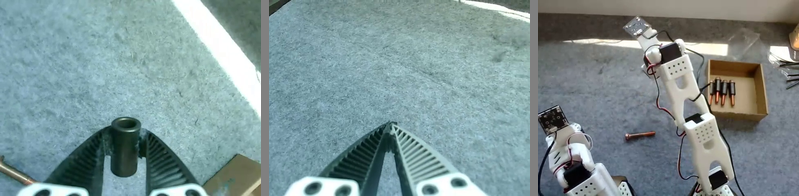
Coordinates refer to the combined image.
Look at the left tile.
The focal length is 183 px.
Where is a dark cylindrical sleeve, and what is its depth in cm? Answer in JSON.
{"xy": [125, 147], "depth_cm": 11.4}
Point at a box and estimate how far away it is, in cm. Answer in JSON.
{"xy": [238, 177], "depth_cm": 21.2}
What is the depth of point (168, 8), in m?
0.229
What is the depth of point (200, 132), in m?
0.239
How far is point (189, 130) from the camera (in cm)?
23.7
